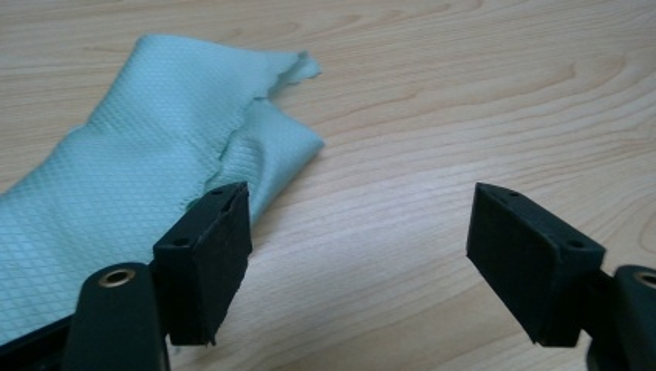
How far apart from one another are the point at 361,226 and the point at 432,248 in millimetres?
34

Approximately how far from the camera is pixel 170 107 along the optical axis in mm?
164

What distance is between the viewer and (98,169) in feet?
0.445

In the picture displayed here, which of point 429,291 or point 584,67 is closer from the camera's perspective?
point 429,291

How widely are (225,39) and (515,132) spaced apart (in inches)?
7.86

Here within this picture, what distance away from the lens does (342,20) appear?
256mm

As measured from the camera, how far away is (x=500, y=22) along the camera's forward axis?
0.900ft

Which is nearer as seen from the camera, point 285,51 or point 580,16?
point 285,51

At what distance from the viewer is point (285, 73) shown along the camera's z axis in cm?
20.1

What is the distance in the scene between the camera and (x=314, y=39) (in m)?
0.240

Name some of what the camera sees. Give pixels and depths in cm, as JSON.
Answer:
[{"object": "teal cloth", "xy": [132, 155], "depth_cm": 14.5}]

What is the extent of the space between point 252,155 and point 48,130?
0.117 metres

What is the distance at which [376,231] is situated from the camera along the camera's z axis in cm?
15.7

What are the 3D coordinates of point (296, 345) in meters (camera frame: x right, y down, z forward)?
(-0.012, 0.061, 0.127)

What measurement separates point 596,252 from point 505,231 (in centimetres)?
1.9

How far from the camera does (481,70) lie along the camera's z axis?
0.769 feet

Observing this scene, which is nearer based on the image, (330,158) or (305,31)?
(330,158)

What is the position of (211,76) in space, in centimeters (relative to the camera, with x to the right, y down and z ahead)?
(-6.2, -5.8, 17.9)
